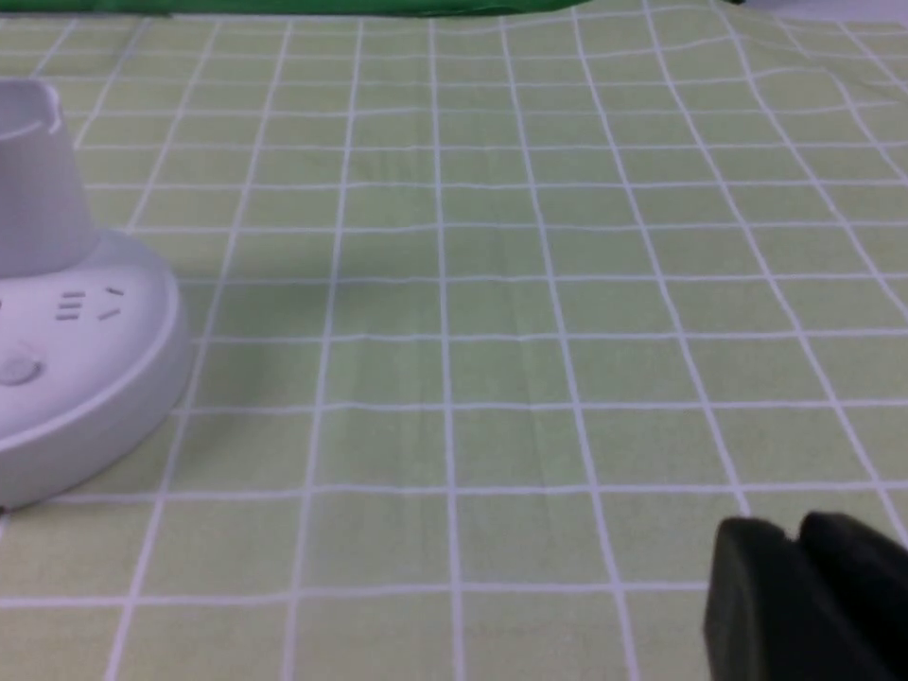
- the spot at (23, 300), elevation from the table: 32 mm
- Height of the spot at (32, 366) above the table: 33 mm
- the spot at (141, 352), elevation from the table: 29 mm
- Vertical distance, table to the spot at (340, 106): 0 mm
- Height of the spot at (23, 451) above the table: 24 mm
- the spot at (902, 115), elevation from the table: 0 mm
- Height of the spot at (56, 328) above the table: 32 mm
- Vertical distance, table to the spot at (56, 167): 71 mm
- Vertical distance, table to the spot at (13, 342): 33 mm
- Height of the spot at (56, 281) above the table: 33 mm
